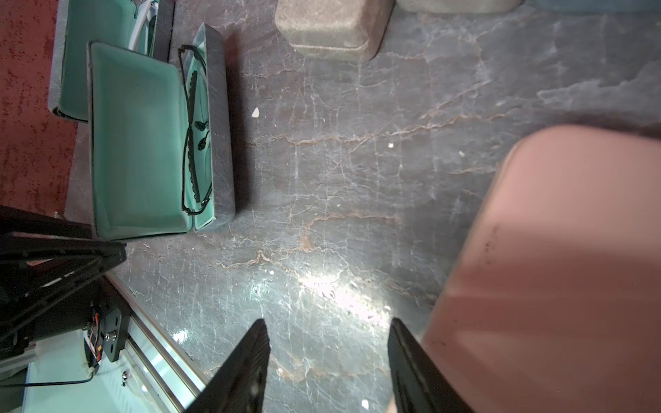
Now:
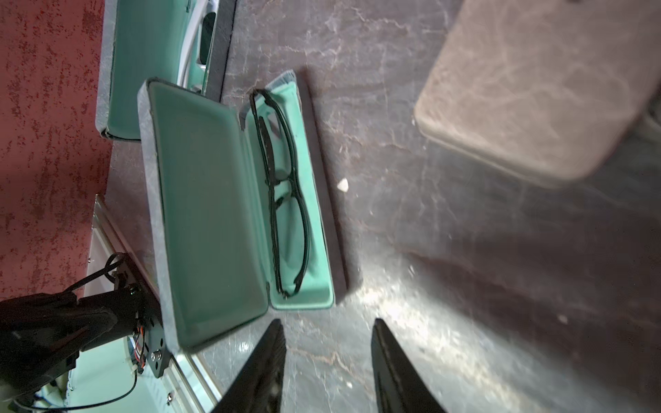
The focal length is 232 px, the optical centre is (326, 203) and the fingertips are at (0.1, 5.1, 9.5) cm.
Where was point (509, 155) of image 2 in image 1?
[322, 25]
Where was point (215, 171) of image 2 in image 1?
[150, 118]
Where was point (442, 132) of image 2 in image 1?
[290, 28]
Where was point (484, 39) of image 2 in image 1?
out of view
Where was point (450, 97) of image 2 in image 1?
[290, 3]
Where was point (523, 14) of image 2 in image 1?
out of view
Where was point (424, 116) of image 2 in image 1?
[278, 21]
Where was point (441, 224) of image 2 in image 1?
[318, 113]
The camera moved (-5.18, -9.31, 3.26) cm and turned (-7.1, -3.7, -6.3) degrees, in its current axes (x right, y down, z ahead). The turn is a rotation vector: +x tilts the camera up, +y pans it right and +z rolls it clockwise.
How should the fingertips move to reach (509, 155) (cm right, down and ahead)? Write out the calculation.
Match in image 1: (322, 25)
Lens distortion: small, but non-square pixels can throw off triangulation
Depth by eye ≈ 8.7 cm
Right of the camera = (x - centre x) * depth / focal length = (509 - 326) * 8.7 / 232 = 6.9 cm
Down from the camera = (y - centre y) * depth / focal length = (155 - 203) * 8.7 / 232 = -1.8 cm
From the fingertips = (right, down, depth) - fingertips = (6.9, -1.8, 8.7) - (0.1, 5.1, 9.5) = (6.8, -6.9, -0.8) cm
Between the fingers? no
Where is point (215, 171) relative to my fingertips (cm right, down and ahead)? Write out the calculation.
Match in image 1: (150, 118)
Lens distortion: small
With the camera's turn undone = (150, 118) rotated by (7.1, 3.7, 6.3) degrees = (175, 70)
Parallax in y = 70 - 171 = -101 px
Pixels from centre = 70 - 203 = -133 px
Depth = (focal length * move down - pixels from centre * move ahead) / parallax = (232 * (-9.31) - (-133) * 3.26) / (-101) = (-2159.92 - (-433.58)) / (-101) = -1726.34 / (-101) = 17.1 cm
Right of the camera ≈ -8.1 cm
Down from the camera ≈ -2.1 cm
From the fingertips = (right, down, depth) - fingertips = (-8.1, -2.1, 17.1) - (0.1, 5.1, 9.5) = (-8.2, -7.2, 7.6) cm
Between the fingers? no
